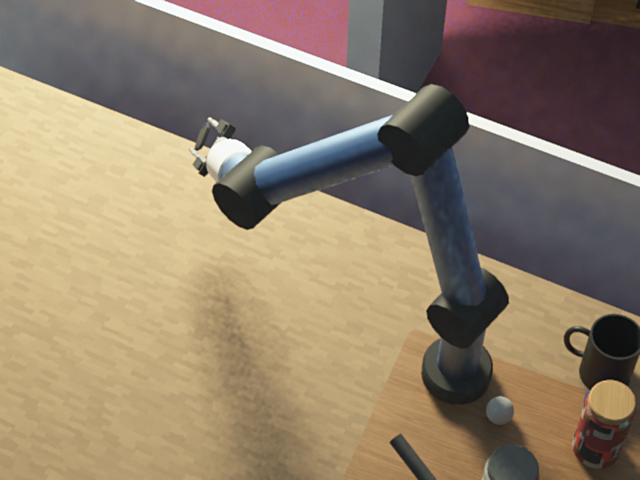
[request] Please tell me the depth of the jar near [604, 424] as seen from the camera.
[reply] 215 centimeters, roughly.
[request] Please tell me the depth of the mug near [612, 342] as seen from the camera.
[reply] 235 centimeters, roughly.
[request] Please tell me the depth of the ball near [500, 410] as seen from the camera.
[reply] 227 centimeters, roughly.
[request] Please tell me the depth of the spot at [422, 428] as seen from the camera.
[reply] 229 centimeters, roughly.
